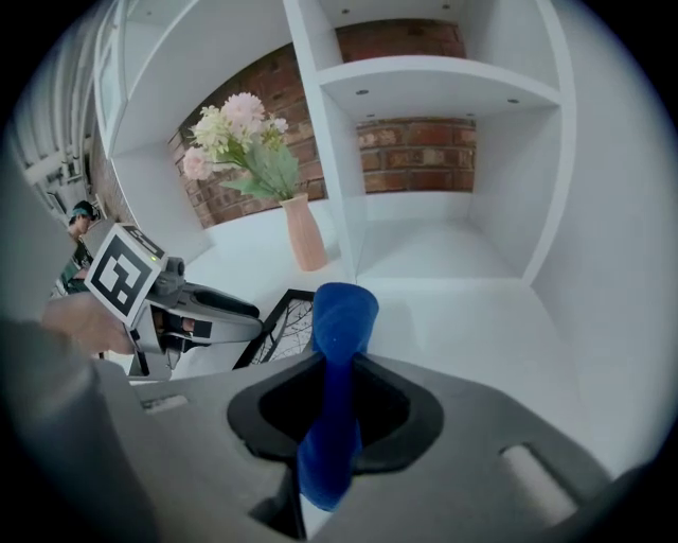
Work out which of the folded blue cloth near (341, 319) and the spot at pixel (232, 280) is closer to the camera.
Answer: The folded blue cloth near (341, 319).
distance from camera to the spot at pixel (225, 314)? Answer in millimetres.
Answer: 150 mm.
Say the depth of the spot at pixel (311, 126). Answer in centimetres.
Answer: 35 cm.
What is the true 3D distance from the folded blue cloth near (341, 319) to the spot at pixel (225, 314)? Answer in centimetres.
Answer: 13 cm.
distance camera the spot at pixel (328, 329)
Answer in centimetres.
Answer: 11 cm.
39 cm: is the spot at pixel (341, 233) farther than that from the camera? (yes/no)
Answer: No.
